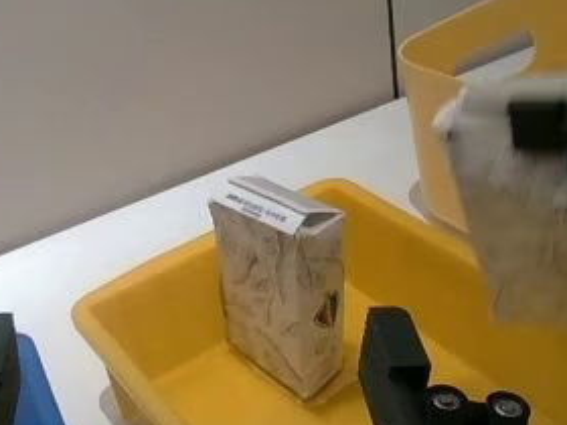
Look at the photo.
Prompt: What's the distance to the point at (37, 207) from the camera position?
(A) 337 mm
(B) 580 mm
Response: (B)

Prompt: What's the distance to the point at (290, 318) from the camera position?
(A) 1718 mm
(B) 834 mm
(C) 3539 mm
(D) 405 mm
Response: (D)

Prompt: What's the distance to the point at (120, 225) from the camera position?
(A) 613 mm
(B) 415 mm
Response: (A)

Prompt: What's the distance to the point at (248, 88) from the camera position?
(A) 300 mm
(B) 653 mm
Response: (B)

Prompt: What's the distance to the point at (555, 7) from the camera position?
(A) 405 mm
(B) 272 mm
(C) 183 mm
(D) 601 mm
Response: (D)

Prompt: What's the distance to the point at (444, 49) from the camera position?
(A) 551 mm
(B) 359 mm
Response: (A)

